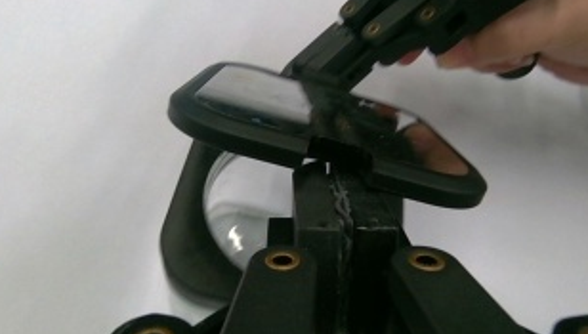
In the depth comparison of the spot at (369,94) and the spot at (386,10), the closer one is the spot at (386,10).
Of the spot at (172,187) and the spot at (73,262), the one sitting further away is the spot at (172,187).
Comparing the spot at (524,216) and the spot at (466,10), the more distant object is the spot at (524,216).
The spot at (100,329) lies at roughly 172 mm from the camera.
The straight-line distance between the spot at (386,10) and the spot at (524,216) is 161 mm.
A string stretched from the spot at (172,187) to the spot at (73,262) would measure 58 mm.
